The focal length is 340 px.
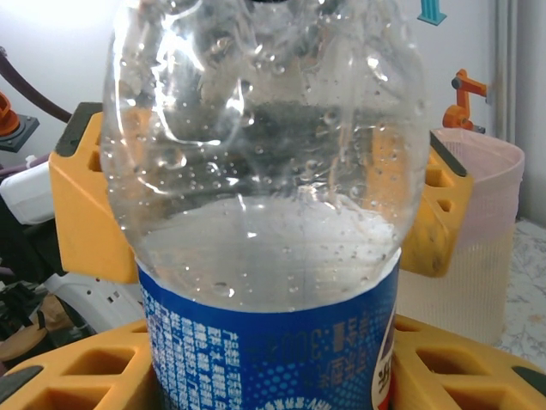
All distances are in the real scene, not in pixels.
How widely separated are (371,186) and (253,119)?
0.026 m

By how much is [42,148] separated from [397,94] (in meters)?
0.745

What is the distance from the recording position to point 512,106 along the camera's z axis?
0.734 metres

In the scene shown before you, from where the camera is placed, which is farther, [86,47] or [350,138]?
[86,47]

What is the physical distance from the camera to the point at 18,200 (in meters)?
0.340

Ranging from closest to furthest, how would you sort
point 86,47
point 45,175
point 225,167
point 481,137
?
point 225,167
point 45,175
point 481,137
point 86,47

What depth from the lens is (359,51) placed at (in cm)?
6.7

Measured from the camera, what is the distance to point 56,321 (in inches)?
25.06

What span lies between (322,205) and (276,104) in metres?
0.020

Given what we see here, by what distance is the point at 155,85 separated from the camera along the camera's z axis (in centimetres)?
6.5

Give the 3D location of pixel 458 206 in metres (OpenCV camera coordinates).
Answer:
(0.058, 0.001, 0.105)

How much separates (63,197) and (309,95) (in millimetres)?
68

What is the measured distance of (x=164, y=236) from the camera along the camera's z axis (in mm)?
62

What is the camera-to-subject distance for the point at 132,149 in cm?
6.4

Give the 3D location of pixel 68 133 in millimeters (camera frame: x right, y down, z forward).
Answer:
(-61, -21, 100)

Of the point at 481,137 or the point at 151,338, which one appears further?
the point at 481,137

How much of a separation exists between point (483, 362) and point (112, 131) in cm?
8.4

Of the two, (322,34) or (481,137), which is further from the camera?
(481,137)

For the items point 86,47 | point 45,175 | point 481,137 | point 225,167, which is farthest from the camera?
point 86,47

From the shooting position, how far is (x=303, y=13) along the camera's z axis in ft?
0.210

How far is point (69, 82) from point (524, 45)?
0.911 meters

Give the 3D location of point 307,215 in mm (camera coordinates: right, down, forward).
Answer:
(6, 2, 62)

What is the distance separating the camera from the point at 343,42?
0.217 feet
